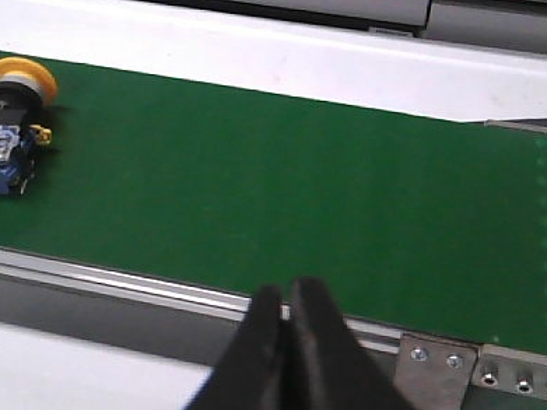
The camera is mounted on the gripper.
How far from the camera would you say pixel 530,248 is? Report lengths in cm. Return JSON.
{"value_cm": 34}
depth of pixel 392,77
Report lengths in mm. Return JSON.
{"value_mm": 538}
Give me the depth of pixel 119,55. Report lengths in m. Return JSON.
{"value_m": 0.56}
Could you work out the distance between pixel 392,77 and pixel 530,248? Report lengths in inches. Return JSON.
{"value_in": 9}
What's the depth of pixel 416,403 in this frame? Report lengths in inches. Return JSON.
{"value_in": 14}
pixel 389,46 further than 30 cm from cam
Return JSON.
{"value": true}
